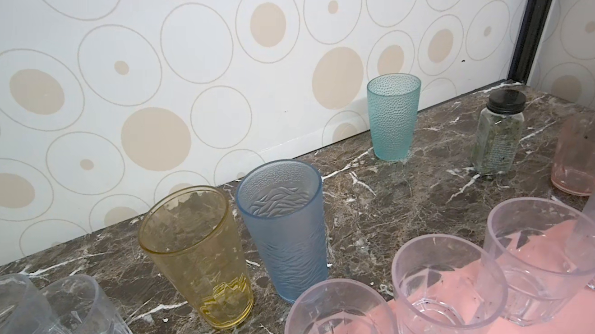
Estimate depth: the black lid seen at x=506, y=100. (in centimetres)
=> Looks like 39.2 cm.
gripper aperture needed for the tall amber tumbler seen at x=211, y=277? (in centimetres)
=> About 7.4 cm.
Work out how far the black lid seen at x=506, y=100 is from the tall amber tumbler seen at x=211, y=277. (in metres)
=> Close to 0.410 m.
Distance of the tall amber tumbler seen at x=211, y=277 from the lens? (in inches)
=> The depth is 11.0 in.
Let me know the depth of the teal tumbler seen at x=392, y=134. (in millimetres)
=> That's 479 mm.
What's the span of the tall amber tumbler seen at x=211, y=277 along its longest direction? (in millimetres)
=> Estimated 145 mm.
